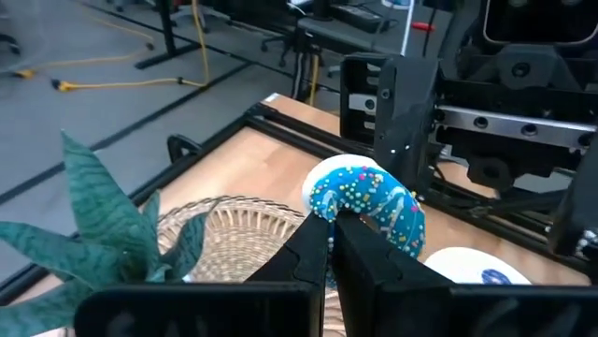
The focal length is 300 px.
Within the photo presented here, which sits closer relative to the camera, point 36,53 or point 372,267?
point 372,267

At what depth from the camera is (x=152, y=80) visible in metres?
2.690

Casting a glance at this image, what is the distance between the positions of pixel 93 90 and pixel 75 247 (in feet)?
9.157

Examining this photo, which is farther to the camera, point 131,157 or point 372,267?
point 131,157

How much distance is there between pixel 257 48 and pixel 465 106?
3659 millimetres

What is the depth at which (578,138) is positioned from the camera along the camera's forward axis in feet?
0.431

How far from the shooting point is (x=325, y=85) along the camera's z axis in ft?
9.362

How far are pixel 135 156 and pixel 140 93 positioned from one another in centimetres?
84.5

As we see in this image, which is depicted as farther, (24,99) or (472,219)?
(24,99)

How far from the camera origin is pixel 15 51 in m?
2.779

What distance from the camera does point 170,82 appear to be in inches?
105.66

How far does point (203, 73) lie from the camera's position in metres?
2.872

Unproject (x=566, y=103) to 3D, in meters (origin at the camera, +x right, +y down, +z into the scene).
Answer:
(0.118, -0.030, 0.133)

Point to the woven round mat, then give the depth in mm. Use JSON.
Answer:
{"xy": [237, 233], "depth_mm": 489}

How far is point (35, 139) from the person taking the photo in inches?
76.30

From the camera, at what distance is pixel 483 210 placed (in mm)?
547

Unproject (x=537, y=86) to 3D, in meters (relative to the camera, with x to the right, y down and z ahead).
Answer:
(0.108, -0.039, 0.136)

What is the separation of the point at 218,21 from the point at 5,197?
3.269 meters

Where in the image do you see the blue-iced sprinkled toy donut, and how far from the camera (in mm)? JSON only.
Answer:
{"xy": [368, 202], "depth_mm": 100}
